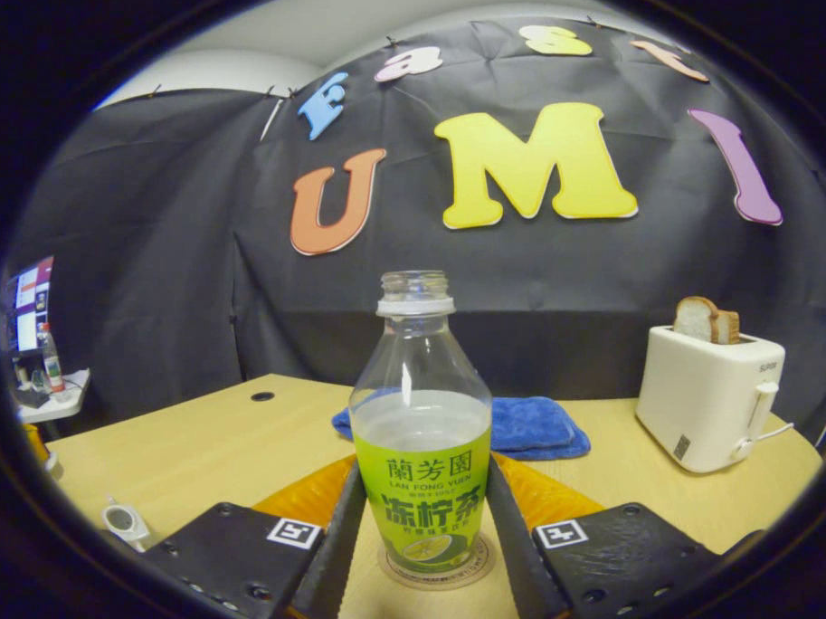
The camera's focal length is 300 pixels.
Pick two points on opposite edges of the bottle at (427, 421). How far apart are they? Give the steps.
Physical size ~ 5.7 cm
Edge pixels: (351, 419), (490, 423)
Apparent size = sqrt((490 - 351)**2 + (423 - 419)**2) = 139 px
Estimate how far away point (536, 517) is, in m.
0.084
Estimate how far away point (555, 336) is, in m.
0.511
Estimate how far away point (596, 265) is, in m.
0.445
